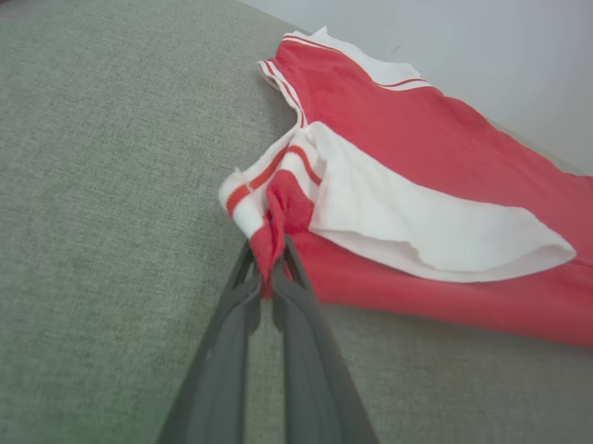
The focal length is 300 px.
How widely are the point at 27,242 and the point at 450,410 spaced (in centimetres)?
18.3

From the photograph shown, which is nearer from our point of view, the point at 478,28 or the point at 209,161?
the point at 209,161

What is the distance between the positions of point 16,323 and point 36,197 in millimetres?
49

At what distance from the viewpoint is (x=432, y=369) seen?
136 mm

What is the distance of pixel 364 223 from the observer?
0.408 feet

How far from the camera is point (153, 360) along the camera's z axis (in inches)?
3.74

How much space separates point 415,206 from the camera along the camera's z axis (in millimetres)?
153

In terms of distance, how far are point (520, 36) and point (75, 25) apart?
0.709 metres

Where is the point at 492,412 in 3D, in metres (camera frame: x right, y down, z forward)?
(0.090, 0.088, 0.138)

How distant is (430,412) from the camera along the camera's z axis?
12.7 centimetres

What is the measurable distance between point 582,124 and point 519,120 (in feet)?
0.487

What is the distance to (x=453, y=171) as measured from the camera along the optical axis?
24.1 centimetres

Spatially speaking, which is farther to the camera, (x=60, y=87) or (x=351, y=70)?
(x=351, y=70)

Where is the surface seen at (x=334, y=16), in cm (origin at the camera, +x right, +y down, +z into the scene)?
(6.6, -35.7, 53.3)

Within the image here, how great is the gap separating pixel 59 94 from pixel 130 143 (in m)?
0.045

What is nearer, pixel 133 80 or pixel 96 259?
pixel 96 259

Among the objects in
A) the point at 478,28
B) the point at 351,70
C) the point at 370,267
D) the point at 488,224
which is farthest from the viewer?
the point at 478,28

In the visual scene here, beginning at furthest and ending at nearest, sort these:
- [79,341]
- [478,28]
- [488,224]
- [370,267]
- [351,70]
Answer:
[478,28] → [351,70] → [488,224] → [370,267] → [79,341]

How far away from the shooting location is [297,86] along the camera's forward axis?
21.0 cm

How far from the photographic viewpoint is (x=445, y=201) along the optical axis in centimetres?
16.3

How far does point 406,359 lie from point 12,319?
152mm

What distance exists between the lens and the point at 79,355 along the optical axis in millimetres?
86

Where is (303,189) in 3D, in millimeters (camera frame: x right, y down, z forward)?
(3, -13, 121)
